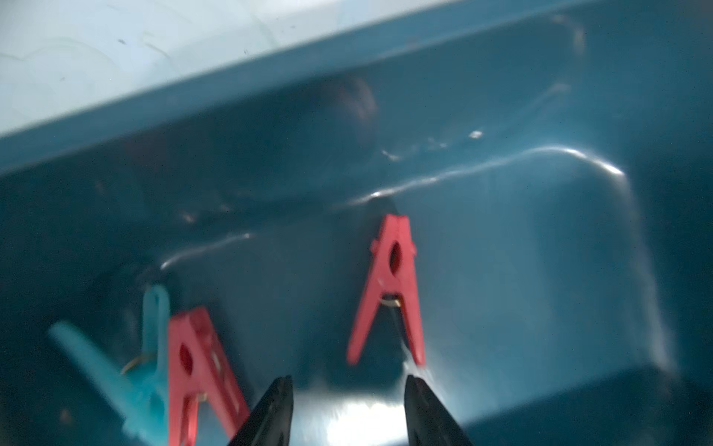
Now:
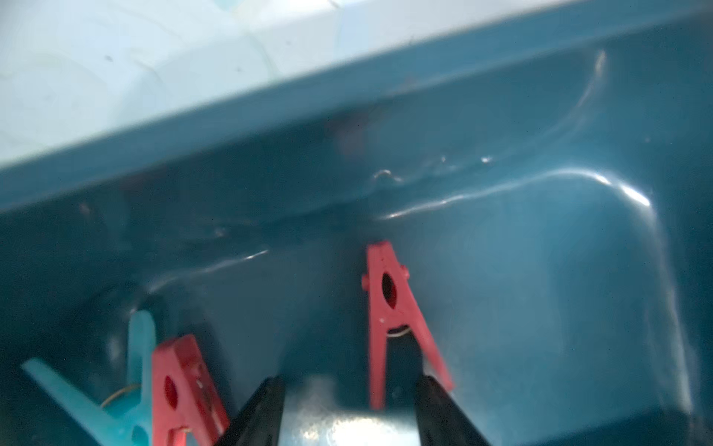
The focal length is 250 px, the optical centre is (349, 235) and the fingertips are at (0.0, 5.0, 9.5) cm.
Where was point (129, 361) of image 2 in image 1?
[144, 331]
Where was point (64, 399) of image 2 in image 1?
[87, 363]
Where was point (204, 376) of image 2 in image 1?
[216, 346]
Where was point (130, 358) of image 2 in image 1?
[146, 329]
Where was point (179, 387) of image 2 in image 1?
[194, 355]
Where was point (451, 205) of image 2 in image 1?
[445, 182]
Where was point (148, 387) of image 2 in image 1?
[164, 355]
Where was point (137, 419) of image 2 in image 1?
[154, 387]
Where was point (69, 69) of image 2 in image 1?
[82, 51]
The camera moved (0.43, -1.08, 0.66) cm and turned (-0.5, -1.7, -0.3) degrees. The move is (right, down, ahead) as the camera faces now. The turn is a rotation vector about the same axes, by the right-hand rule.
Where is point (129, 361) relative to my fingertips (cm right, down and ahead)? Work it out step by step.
In image 1: (144, 331)
Lens distortion: small
Without the rotation = (144, 331) rotated by (0.5, 1.7, 0.3) degrees = (156, 325)
Parallax in y = 325 - 361 = -36 px
Pixels from centre = 325 - 235 = 90 px
Depth = (focal length · move down - pixels from centre · move ahead) / parallax = (250 · (-1.08) - 90 · 0.66) / (-36) = (-270 - 59.4) / (-36) = -329.4 / (-36) = 9.1 cm
Right of the camera ≈ -8.1 cm
Down from the camera ≈ 4.3 cm
From the fingertips = (right, down, depth) - fingertips = (-8.1, 4.3, 9.1) - (0.0, 5.0, 9.5) = (-8.1, -0.7, -0.4) cm
Would closing now pinch that exact spot? no
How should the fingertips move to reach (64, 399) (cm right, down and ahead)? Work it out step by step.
In image 1: (87, 363)
Lens distortion: small
Without the rotation = (87, 363) rotated by (0.5, 1.7, 0.3) degrees = (103, 355)
Parallax in y = 355 - 399 = -44 px
Pixels from centre = 355 - 235 = 120 px
Depth = (focal length · move down - pixels from centre · move ahead) / parallax = (250 · (-1.08) - 120 · 0.66) / (-44) = (-270 - 79.2) / (-44) = -349.2 / (-44) = 7.9 cm
Right of the camera ≈ -9.1 cm
Down from the camera ≈ 4.9 cm
From the fingertips = (right, down, depth) - fingertips = (-9.1, 4.9, 7.9) - (0.0, 5.0, 9.5) = (-9.1, -0.1, -1.6) cm
Would closing now pinch that exact spot? no
